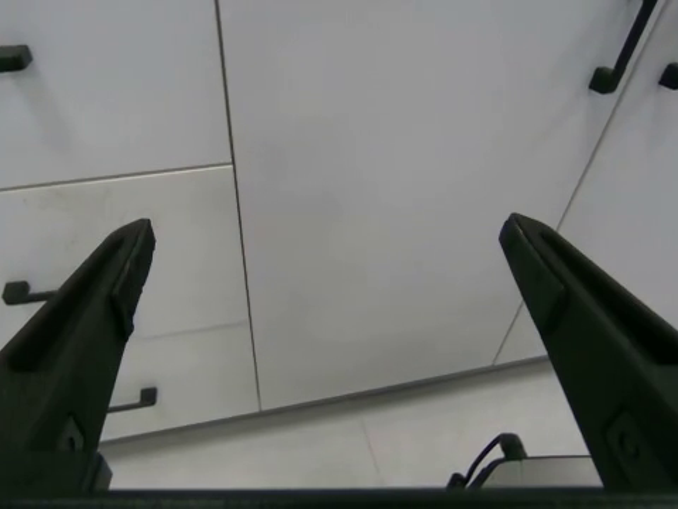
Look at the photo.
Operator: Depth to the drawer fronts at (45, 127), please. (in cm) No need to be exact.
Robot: The drawer fronts at (45, 127) sits 35 cm from the camera.
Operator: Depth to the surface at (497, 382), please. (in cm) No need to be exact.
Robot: The surface at (497, 382) sits 89 cm from the camera.
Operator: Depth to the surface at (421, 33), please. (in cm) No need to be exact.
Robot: The surface at (421, 33) sits 39 cm from the camera.
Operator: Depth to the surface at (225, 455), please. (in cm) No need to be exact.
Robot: The surface at (225, 455) sits 75 cm from the camera.
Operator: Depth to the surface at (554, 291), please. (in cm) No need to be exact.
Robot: The surface at (554, 291) sits 11 cm from the camera.
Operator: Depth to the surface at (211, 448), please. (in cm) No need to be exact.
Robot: The surface at (211, 448) sits 75 cm from the camera.
